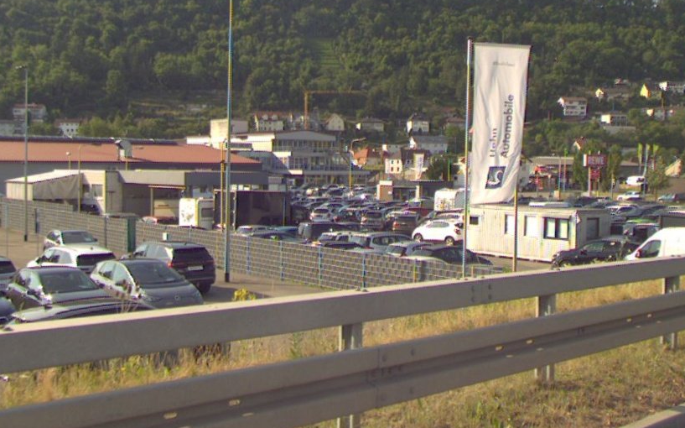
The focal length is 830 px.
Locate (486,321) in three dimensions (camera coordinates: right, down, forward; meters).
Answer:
(1.32, 0.96, 7.83)

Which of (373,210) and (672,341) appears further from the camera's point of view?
(373,210)

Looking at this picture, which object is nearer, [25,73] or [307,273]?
[307,273]

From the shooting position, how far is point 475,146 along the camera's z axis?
21.6 meters

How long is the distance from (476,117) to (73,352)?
39.3 ft

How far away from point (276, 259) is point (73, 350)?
20.1 metres

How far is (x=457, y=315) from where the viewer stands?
7826 mm

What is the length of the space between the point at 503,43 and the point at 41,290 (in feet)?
42.6

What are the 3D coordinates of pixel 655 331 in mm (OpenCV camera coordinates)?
(2273, 819, 6287)

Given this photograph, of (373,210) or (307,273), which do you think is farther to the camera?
(373,210)

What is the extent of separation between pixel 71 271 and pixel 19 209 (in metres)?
41.5

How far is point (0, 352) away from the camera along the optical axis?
14.0 metres

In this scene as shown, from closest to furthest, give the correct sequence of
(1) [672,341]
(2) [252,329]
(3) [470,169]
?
(1) [672,341], (2) [252,329], (3) [470,169]

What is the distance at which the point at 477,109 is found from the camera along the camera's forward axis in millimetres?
21526

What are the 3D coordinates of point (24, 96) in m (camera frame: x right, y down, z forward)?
(-19.01, -6.80, 48.45)

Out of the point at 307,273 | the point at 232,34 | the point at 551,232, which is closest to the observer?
the point at 232,34

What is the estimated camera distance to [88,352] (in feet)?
46.2

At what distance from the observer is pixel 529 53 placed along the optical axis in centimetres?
2175

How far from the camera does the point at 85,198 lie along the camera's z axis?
5942 centimetres

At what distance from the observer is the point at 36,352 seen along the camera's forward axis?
13627mm

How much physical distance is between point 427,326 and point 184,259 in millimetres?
18921

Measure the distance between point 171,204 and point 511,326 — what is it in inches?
1935

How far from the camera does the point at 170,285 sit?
68.4 ft
